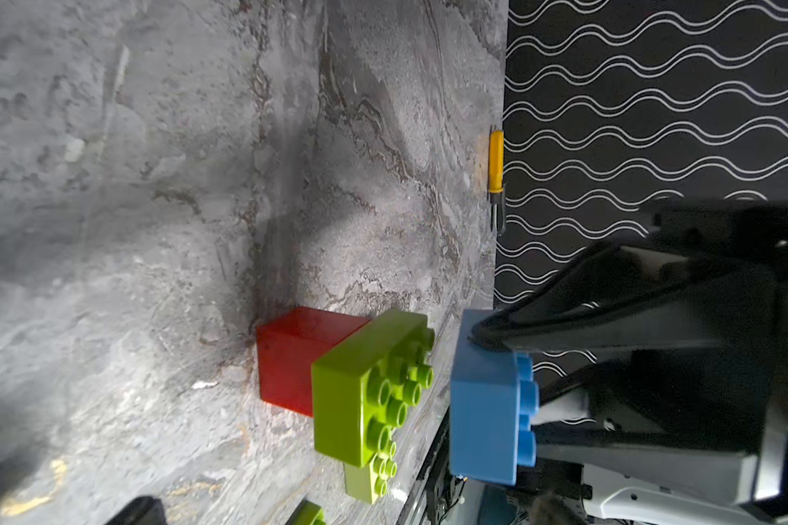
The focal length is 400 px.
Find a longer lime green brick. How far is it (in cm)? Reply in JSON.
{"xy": [374, 374], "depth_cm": 13.1}
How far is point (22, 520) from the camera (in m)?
0.097
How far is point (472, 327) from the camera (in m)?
0.156
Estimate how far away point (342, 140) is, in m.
0.206
